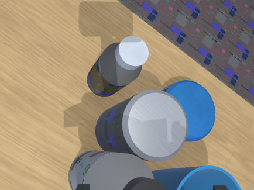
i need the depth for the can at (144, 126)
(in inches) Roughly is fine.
about 9 in
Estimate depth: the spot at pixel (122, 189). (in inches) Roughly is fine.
about 7 in
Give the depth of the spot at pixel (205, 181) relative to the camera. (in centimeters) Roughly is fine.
about 30 cm
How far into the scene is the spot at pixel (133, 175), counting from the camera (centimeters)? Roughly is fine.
about 18 cm
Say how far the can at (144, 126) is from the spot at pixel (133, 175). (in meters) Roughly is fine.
about 0.05 m
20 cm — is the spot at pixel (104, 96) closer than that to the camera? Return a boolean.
false
